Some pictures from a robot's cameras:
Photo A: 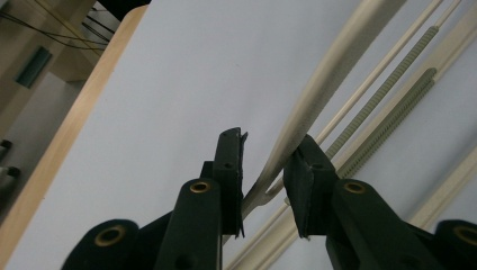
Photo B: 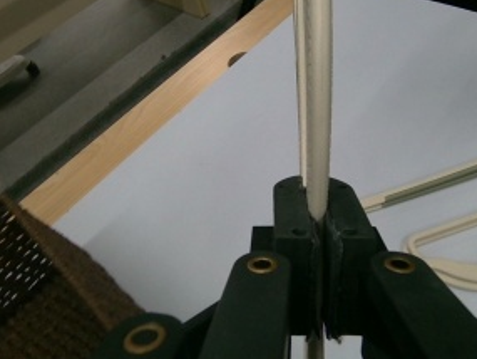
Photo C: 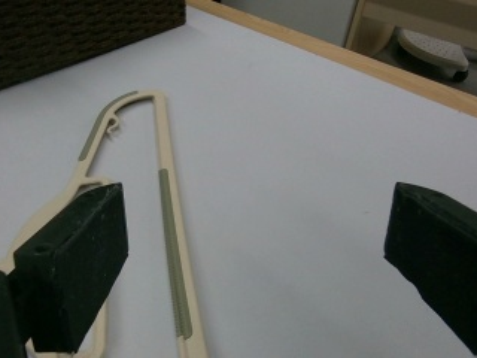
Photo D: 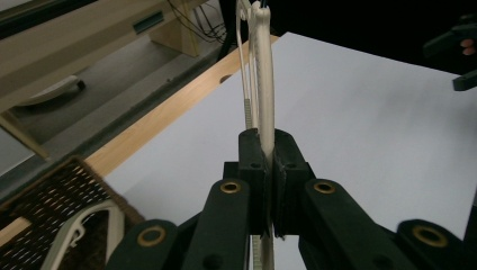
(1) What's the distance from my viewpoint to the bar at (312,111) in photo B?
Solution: 3.1 inches.
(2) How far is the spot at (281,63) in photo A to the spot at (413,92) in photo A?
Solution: Roughly 4.7 inches in a straight line.
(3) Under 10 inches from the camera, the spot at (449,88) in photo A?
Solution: Yes
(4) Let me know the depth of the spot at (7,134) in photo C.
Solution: Maybe 12.8 inches.
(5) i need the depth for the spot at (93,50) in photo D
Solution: Roughly 51.6 inches from the viewpoint.
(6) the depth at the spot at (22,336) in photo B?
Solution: The camera is 15.3 inches from the spot at (22,336) in photo B.
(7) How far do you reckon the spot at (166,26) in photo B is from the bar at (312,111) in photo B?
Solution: 75.2 inches
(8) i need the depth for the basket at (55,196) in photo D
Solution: Approximately 12.8 inches.
